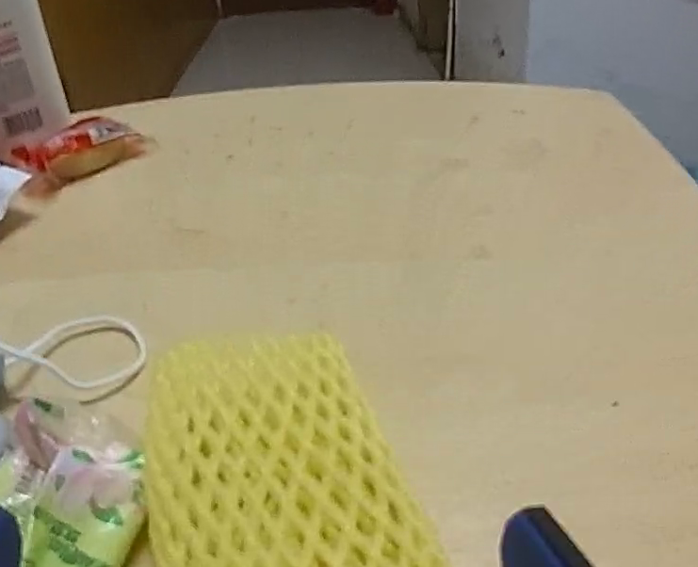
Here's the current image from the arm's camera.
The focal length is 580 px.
**Which has the larger distance to the camera, pixel (234, 72) or pixel (608, 495)?**
Pixel (234, 72)

**What's the distance from my viewpoint to pixel (679, 315)? Round it. Write numbers in words.**
Twenty-three centimetres

**Which of these two is further from the camera: pixel (385, 376), pixel (46, 229)?**
Pixel (46, 229)

**Distance between pixel (55, 232) and pixel (234, 72) please
Round it. Write numbers in words.**
Two hundred sixty-nine centimetres

